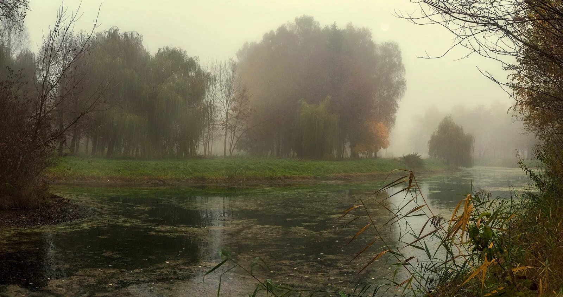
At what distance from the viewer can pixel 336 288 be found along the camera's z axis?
16.6 feet

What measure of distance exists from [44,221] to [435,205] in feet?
36.3

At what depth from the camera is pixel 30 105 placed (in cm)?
1116

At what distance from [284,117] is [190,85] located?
12478mm

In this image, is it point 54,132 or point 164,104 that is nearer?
point 54,132

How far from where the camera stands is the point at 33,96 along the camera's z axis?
25.3 meters

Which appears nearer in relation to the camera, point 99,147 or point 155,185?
point 155,185

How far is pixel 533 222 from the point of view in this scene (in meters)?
6.23

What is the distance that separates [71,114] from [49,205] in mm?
17333

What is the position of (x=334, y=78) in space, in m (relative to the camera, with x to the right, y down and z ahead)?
(4.95, -6.52, 40.28)

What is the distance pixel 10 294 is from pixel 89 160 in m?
17.7

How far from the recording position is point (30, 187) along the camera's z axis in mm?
9836

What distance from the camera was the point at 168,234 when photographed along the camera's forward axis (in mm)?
8375

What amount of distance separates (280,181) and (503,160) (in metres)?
51.5

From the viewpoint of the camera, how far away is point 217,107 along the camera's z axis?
1501 inches

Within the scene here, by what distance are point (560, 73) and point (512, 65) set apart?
1829mm

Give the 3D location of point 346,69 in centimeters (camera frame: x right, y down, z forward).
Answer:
(606, -734, 4044)

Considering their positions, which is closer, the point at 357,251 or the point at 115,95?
the point at 357,251

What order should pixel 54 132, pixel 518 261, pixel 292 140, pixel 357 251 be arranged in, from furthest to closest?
pixel 292 140 → pixel 54 132 → pixel 357 251 → pixel 518 261

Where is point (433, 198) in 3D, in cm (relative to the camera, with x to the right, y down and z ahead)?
(575, 188, 1641)

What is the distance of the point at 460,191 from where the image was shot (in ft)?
64.0

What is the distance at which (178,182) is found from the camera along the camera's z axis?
2020cm

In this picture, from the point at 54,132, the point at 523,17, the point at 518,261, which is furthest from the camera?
the point at 54,132
